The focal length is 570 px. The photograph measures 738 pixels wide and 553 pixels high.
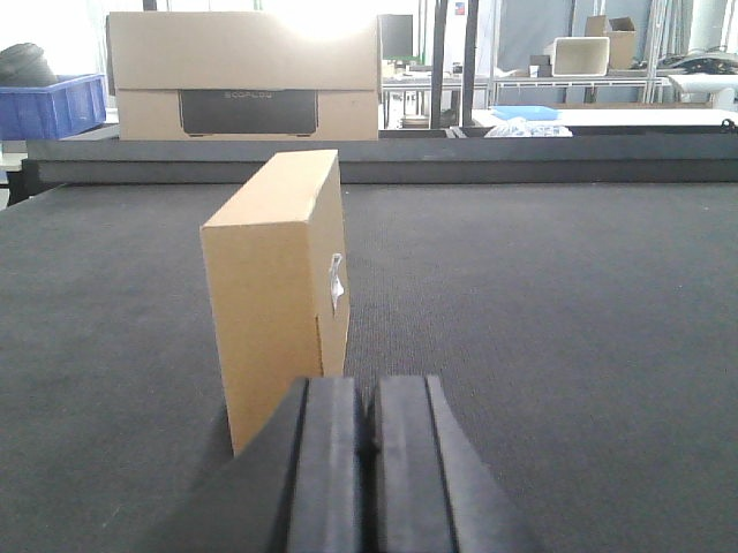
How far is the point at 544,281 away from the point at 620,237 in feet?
0.637

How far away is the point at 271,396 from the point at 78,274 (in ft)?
1.349

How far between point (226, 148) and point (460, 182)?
0.418m

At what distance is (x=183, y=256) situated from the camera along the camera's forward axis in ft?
2.231

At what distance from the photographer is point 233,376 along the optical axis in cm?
30.7

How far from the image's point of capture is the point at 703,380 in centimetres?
41.6

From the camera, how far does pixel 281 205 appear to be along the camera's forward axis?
0.309 metres

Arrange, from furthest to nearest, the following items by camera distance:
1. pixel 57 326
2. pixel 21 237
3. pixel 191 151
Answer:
pixel 191 151
pixel 21 237
pixel 57 326

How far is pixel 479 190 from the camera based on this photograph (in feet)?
3.173

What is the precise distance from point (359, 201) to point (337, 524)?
85.2 cm

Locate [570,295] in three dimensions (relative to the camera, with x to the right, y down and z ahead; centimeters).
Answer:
(20.7, 4.2, 56.2)

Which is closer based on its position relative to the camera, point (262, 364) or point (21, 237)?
point (262, 364)

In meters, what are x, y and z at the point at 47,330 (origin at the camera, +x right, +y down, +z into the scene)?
(-0.273, 0.068, 0.505)

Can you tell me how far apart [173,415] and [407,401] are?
323 mm

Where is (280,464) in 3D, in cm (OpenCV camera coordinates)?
(-1.2, 3.2, 8.5)

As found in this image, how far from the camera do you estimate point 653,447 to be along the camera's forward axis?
0.348 meters

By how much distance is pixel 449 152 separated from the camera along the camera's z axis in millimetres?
1007

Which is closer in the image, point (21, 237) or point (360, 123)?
point (21, 237)

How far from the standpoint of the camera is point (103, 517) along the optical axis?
0.302 metres

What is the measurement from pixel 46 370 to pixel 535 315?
16.11 inches

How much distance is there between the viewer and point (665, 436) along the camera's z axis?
359 mm

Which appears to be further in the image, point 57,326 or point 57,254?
point 57,254

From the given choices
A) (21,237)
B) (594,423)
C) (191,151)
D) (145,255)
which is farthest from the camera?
(191,151)
